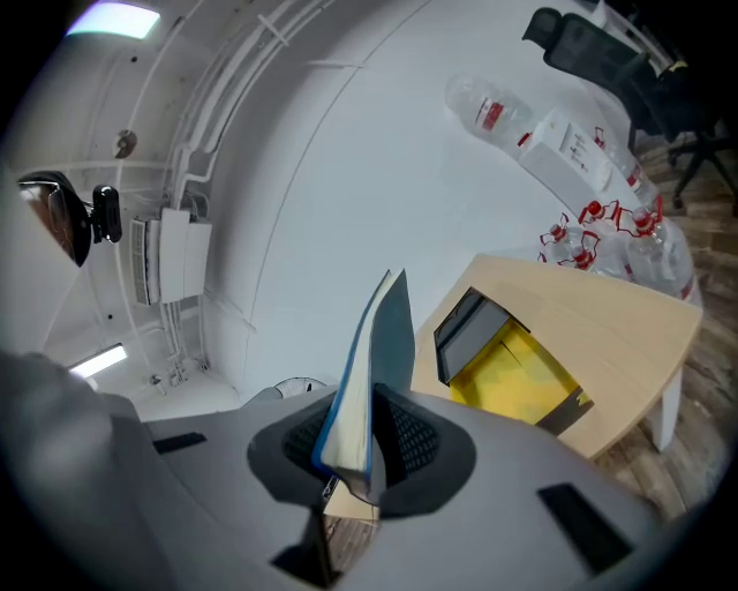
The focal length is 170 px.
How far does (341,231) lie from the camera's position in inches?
43.11

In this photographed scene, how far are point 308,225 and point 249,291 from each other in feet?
3.148

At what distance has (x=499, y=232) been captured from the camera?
80.3 cm

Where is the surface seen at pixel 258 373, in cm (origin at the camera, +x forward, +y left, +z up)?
(188.9, 137.4, -92.7)

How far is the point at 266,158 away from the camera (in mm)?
1122

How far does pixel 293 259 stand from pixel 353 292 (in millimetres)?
554

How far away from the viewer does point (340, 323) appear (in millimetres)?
1285

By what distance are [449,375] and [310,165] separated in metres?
1.439

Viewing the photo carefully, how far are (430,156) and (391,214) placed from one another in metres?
0.416

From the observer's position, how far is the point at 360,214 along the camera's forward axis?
1026 mm

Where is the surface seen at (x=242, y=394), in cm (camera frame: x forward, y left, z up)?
(227.2, 204.0, -153.7)

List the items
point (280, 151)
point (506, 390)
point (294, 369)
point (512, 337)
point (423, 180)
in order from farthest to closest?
point (294, 369)
point (280, 151)
point (423, 180)
point (512, 337)
point (506, 390)

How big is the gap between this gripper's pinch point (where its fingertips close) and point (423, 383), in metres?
0.556

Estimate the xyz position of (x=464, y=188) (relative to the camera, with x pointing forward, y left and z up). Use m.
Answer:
(0.803, -0.531, 0.615)

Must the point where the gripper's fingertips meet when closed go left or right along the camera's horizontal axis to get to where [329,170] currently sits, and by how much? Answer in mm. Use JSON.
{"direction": "left", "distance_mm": 257}

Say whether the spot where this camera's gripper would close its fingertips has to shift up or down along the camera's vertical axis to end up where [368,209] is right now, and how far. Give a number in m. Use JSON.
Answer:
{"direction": "up", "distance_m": 0.607}

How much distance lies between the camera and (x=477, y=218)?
32.49 inches

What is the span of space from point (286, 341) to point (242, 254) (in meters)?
0.949

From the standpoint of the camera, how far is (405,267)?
1.030 metres

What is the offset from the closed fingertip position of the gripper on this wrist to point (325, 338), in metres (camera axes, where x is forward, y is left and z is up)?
(1.266, 0.338, -0.265)

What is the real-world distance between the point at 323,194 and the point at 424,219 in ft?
2.279

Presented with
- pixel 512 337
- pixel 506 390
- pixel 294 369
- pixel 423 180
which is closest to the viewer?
pixel 506 390

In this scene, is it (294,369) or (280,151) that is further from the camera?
(294,369)

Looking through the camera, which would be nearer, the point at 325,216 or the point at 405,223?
the point at 405,223

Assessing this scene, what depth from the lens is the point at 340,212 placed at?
1.063 m

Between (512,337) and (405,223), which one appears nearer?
(512,337)

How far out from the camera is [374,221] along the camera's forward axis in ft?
3.321
